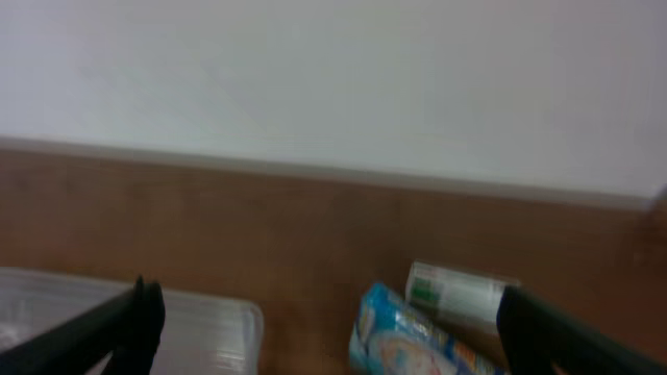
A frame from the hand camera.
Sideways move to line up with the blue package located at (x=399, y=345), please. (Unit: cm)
Roughly 6 cm right.

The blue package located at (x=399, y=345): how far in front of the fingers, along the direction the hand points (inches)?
5 in along the approach axis.

